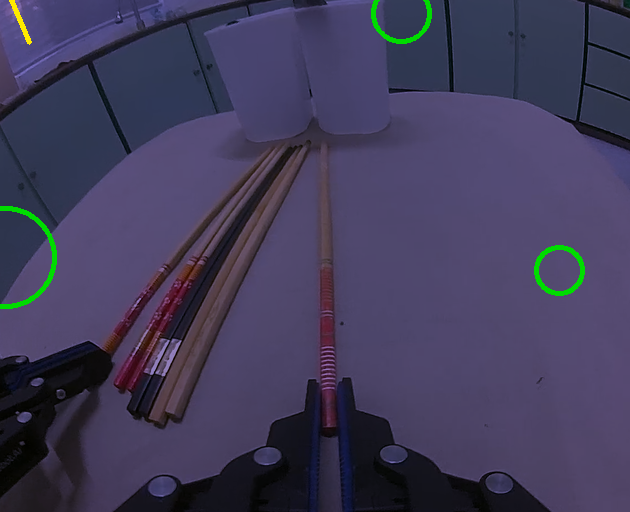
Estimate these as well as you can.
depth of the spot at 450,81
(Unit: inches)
65.6 inches

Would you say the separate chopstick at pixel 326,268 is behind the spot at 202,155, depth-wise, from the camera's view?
nope

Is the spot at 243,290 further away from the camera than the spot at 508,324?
yep

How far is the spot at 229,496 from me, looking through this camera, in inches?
2.2 inches

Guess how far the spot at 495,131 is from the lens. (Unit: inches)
10.4 inches

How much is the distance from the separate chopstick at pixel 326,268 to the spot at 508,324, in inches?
3.5 inches

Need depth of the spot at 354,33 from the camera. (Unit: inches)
8.7 inches

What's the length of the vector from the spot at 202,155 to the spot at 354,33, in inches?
7.6 inches

